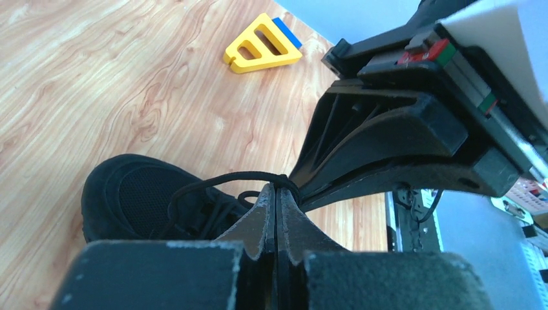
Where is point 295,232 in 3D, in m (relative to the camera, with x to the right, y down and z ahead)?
(0.005, 0.023, 0.086)

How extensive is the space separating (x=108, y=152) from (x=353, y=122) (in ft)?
0.749

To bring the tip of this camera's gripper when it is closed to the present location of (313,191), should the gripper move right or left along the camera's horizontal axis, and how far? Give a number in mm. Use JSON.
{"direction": "right", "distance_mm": 21}

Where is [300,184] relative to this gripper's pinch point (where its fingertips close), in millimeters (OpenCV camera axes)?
(14, -2, 16)

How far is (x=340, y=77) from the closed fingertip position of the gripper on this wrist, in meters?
0.079

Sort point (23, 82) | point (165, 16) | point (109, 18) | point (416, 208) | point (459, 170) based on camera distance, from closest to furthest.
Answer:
point (459, 170), point (23, 82), point (109, 18), point (165, 16), point (416, 208)

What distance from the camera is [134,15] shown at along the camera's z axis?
13.91 inches

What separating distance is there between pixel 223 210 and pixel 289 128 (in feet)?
0.752

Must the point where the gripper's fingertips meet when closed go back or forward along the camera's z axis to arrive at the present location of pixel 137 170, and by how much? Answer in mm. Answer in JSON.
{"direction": "forward", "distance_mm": 58}

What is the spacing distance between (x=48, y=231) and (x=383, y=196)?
1.413 feet

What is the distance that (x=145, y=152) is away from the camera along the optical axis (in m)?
0.281

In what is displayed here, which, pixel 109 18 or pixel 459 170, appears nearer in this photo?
pixel 459 170

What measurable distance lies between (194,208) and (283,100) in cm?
26.9

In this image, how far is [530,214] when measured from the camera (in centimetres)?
76.8

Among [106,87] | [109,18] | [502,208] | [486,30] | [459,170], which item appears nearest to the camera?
[486,30]

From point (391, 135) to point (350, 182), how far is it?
0.046 metres

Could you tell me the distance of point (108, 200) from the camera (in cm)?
19.2

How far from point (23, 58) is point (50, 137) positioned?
8.7 centimetres

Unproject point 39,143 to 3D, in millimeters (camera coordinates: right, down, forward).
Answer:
(-204, -12, 235)

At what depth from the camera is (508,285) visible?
1.804 ft

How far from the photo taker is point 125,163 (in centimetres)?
20.6

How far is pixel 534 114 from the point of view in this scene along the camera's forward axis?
0.296 feet

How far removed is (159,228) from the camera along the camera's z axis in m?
0.195

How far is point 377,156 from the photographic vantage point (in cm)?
12.5

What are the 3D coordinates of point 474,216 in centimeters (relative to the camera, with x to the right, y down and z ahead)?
(42.6, 12.8, 60.4)

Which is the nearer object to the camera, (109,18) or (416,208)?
(109,18)

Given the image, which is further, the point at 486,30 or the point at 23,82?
the point at 23,82
